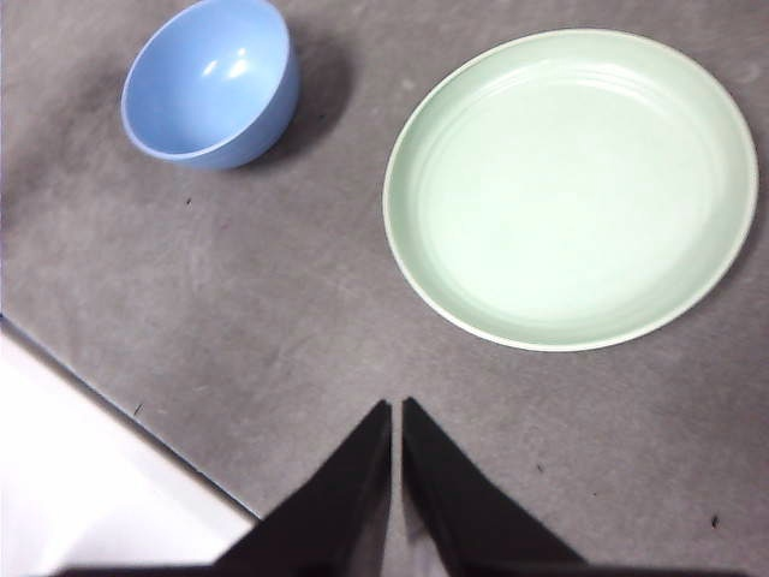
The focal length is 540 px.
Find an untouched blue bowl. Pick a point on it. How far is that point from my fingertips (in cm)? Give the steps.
Where the fingertips would meet: pixel (398, 416), depth ~ 12.3 cm
Untouched blue bowl: pixel (212, 84), depth ~ 42.9 cm
Ahead = object depth - fingertip depth = 42.9 - 12.3 = 30.6 cm
Right of the fingertips ~ -14.5 cm
Down from the fingertips ~ -18.9 cm
Distance = sqrt(ahead**2 + right**2 + down**2) = sqrt(30.6**2 + (-14.5)**2 + (-18.9)**2) = 38.8 cm
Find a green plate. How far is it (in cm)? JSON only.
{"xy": [572, 179], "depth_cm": 32.8}
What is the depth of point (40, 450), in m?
0.381
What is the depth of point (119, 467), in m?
0.358
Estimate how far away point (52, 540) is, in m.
0.356
